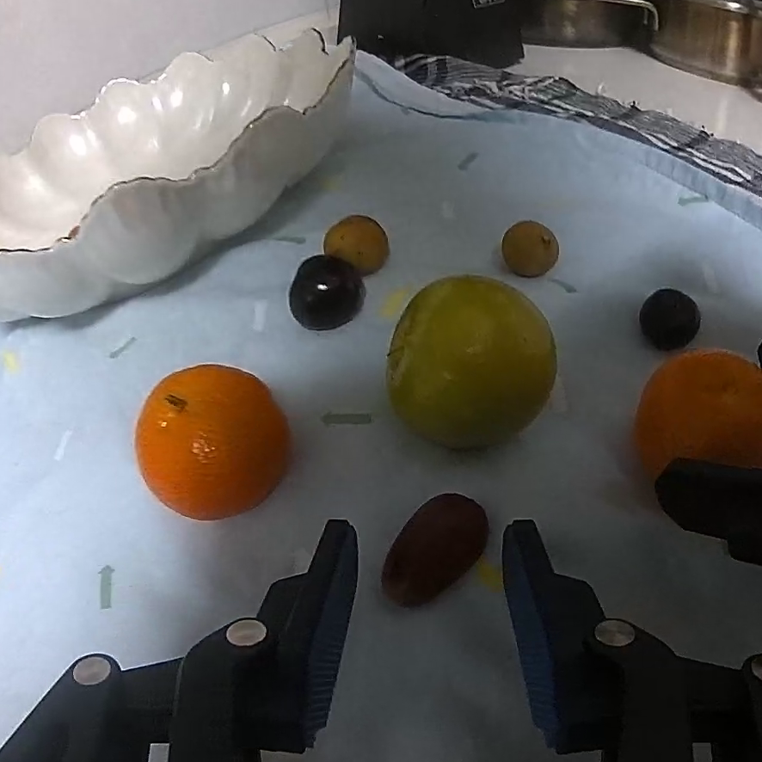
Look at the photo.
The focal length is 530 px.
How long is the dark red plum, measured along its longest visible side? Answer in a sentence. -> The actual length of the dark red plum is close to 3 centimeters.
For the dark red plum, is its width over 0.9 centimeters? -> Yes.
How much distance separates the camera from the blue cloth? Answer in a sentence. -> The distance from the camera to the blue cloth is 13 centimeters.
